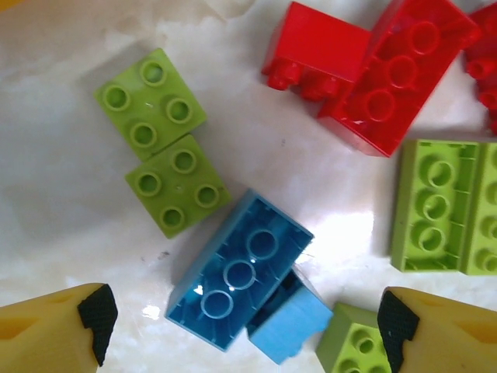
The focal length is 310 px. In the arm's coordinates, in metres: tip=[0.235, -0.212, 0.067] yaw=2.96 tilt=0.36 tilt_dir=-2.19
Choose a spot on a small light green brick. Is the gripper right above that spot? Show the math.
Small light green brick: at (437, 169)
Spot straight below the gripper: (233, 261)
Gap right in the picture ≈ 0.100 m
Gap up in the picture ≈ 0.037 m
Picture right, in the arm's axes = (cos(yaw), sin(yaw)) = (cos(2.96), sin(2.96)) = (-0.984, 0.181)
Picture up, in the arm's axes = (-sin(yaw), cos(yaw)) = (-0.181, -0.984)
Move = gap right × picture right + gap up × picture up = 0.100 × (-0.984, 0.181) + 0.037 × (-0.181, -0.984) = (-0.105, -0.018) m
Goal = tip + move = (0.235, -0.212) + (-0.105, -0.018) = (0.130, -0.230) m
Distance to move = √((-0.105)² + (-0.018)²) = 0.107 m
Lined up (within 0.02 m)? 0.107 ≥ 0.02, so no
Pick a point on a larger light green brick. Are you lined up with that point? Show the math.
Larger light green brick: at (480, 252)
Spot straight below the gripper: (233, 261)
Gap right in the picture ≈ 0.120 m
Gap up in the picture ≈ -0.003 m
Picture right, in the arm's axes = (cos(yaw), sin(yaw)) = (cos(2.96), sin(2.96)) = (-0.984, 0.181)
Picture up, in the arm's axes = (-sin(yaw), cos(yaw)) = (-0.181, -0.984)
Move = gap right × picture right + gap up × picture up = 0.120 × (-0.984, 0.181) + (-0.003) × (-0.181, -0.984) = (-0.118, 0.025) m
Goal = tip + move = (0.235, -0.212) + (-0.118, 0.025) = (0.117, -0.187) m
Distance to move = √((-0.118)² + 0.025²) = 0.121 m
Lined up (within 0.02 m)? 0.121 ≥ 0.02, so no
